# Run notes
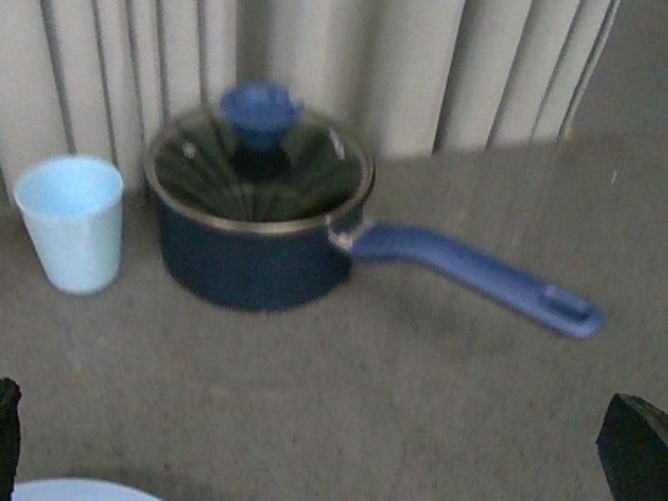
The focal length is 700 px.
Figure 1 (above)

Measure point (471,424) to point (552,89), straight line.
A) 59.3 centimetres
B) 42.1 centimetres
B)
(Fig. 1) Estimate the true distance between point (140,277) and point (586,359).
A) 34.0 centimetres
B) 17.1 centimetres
A)
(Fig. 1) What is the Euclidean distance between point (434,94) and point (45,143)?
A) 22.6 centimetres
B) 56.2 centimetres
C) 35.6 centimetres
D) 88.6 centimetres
C)
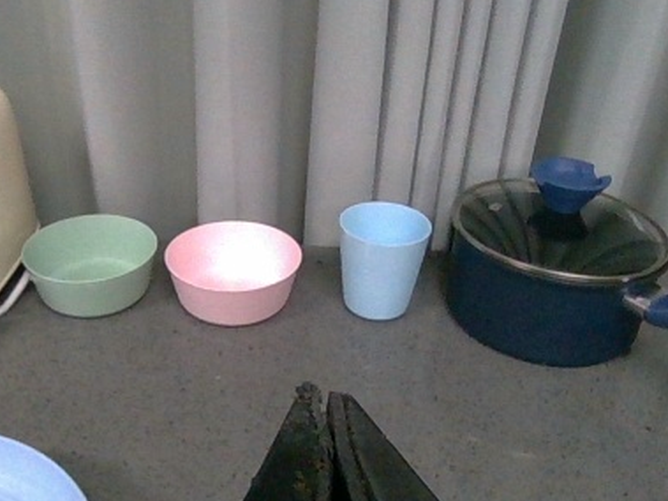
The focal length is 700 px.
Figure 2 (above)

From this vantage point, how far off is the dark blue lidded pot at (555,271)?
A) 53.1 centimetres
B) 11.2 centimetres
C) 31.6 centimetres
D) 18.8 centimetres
A)
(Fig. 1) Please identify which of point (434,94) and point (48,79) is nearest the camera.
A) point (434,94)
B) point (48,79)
B)
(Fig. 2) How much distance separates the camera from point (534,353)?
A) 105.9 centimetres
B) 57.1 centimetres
B)
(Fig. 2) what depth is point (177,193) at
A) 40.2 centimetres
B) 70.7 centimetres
B)
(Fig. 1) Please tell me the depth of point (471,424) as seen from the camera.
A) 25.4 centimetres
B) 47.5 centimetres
B)
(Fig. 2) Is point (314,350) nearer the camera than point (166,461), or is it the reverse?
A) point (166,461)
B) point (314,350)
A)
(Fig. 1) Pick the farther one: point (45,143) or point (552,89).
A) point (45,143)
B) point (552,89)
B)
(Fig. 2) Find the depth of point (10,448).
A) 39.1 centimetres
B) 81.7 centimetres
A)
